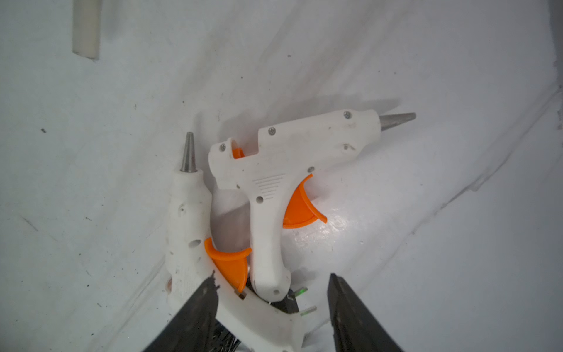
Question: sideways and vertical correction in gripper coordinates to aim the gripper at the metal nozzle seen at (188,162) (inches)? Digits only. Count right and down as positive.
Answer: [-2.2, -1.5]

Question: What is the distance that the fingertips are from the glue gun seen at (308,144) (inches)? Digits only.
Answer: 2.9

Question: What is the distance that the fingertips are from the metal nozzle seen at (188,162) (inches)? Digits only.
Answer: 3.5

